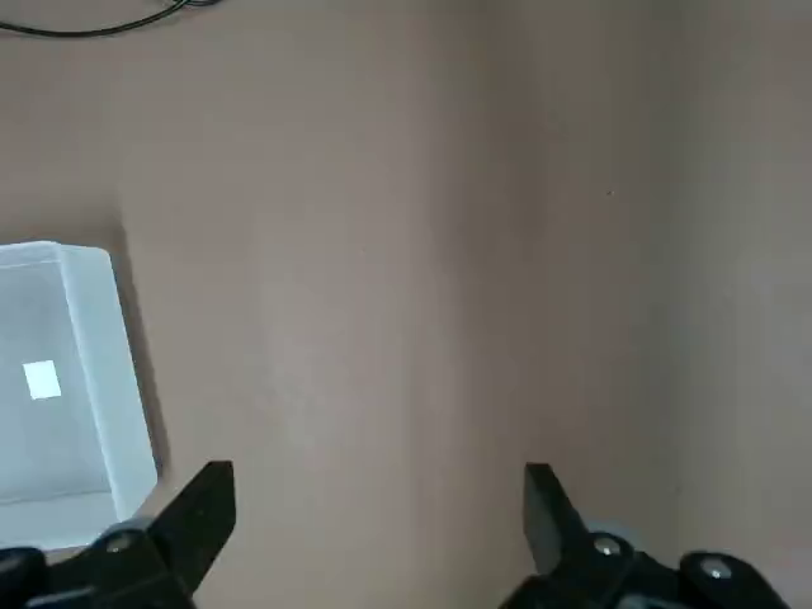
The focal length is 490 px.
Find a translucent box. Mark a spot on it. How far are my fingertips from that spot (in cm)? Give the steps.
Where the fingertips would meet: pixel (382, 471), depth ≈ 15.6 cm
Translucent box: pixel (78, 472), depth ≈ 60.7 cm
Forward = object depth − fingertip depth = 60.7 − 15.6 = 45.1 cm
Right of the fingertips ≈ -40.3 cm
Down from the fingertips ≈ 15.0 cm
Distance = √(forward² + right² + down²) = √(45.1² + (-40.3)² + 15.0²) = 62.3 cm
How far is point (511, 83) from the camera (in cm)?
56.4
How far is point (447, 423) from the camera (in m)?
0.617
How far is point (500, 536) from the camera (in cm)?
64.0
